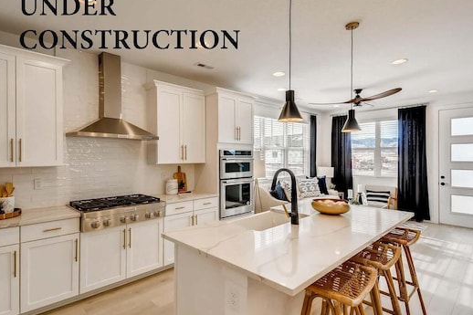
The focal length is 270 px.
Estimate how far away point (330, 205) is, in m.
2.31
